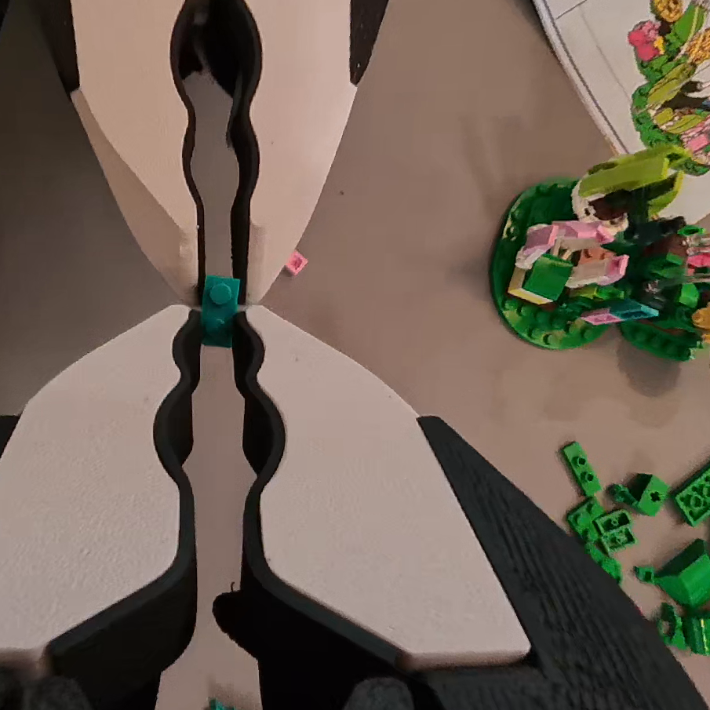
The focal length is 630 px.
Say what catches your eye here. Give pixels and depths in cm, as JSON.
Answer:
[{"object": "partly built green model", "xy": [610, 276], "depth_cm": 27.3}]

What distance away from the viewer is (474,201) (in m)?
0.302

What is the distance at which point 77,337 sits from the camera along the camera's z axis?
23.9 centimetres

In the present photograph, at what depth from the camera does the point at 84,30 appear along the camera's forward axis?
0.127 m

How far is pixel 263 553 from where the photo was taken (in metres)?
0.074

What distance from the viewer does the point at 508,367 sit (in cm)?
30.4

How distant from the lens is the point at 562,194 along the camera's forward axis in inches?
12.18

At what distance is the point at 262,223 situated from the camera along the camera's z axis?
0.141 metres

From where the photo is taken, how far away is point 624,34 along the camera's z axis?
0.331 m
